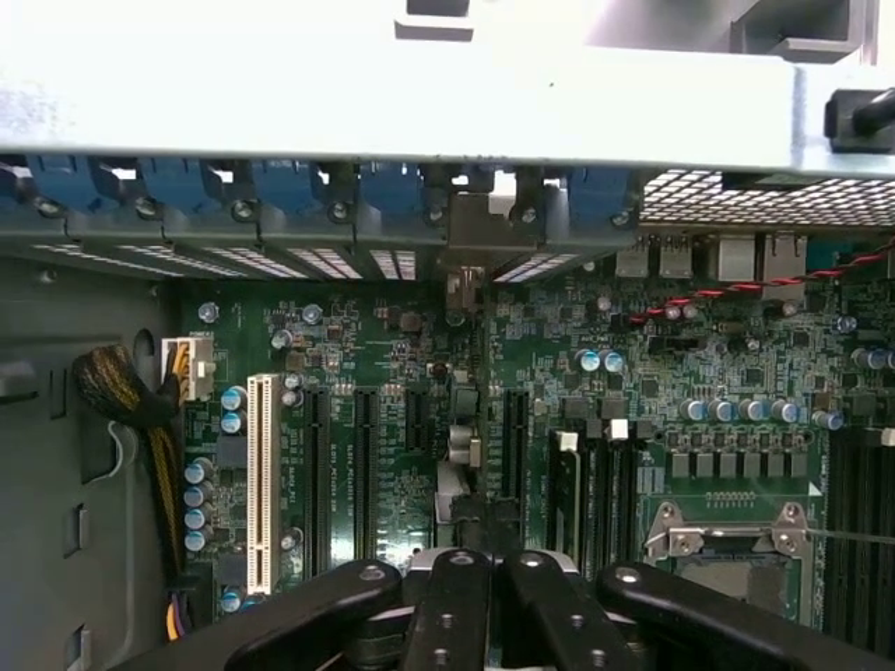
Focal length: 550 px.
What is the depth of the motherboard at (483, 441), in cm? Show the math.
True span ~ 27.4 cm
Opposite edges: (185, 436), (829, 448)
Span in the image = sqrt((829 - 185)**2 + (448 - 436)**2) = 644 px
Distance = focal length * true span / span in the image = 550 * 27.4 / 644 = 23.4 cm
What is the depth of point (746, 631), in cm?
8.2
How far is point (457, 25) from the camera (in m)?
0.202
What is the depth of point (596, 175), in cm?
10.5
